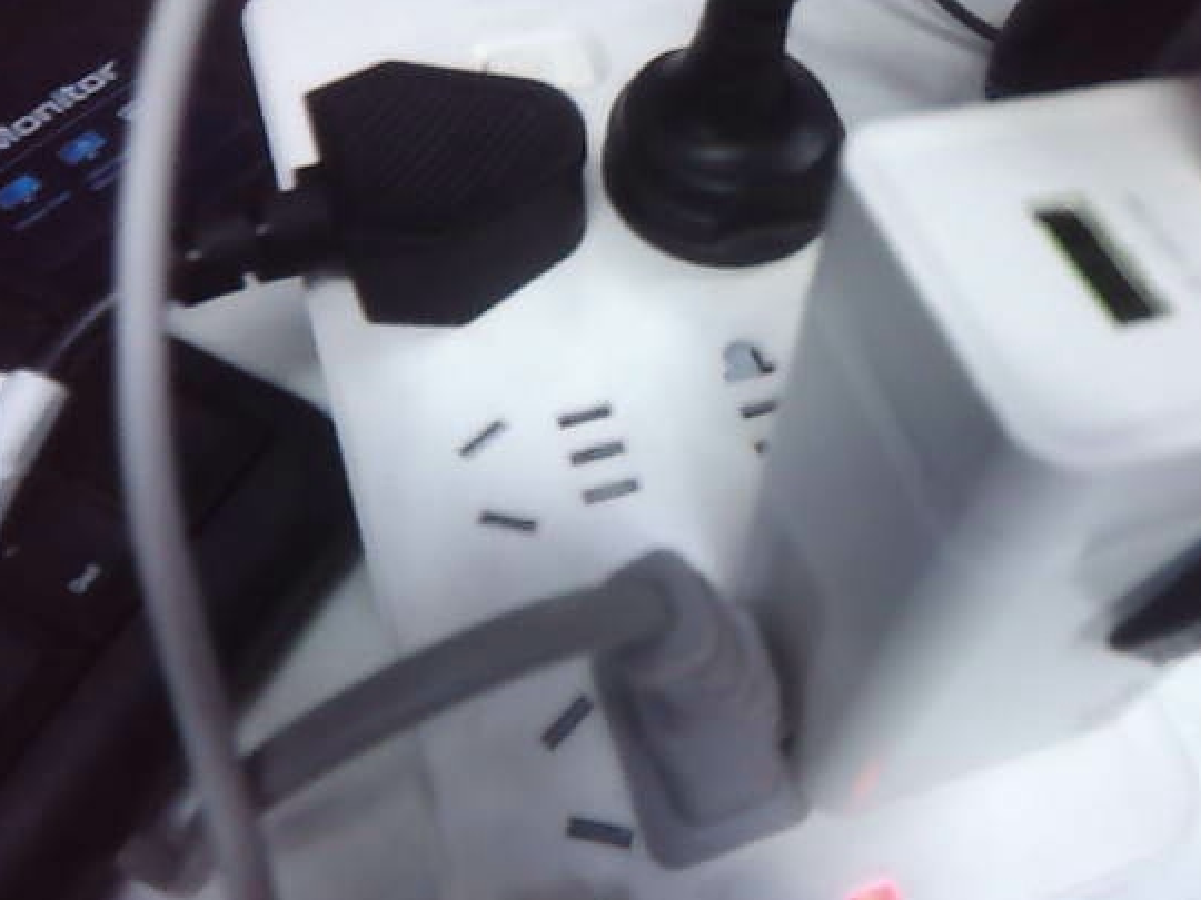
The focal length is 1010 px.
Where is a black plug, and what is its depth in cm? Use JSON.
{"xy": [443, 183], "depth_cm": 13.7}
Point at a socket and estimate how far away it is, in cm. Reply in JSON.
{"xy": [597, 456], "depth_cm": 14.0}
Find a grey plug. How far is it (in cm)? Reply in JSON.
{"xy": [688, 716], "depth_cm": 9.4}
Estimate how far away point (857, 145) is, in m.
0.071
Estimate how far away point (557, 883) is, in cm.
11.5
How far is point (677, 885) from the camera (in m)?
0.115
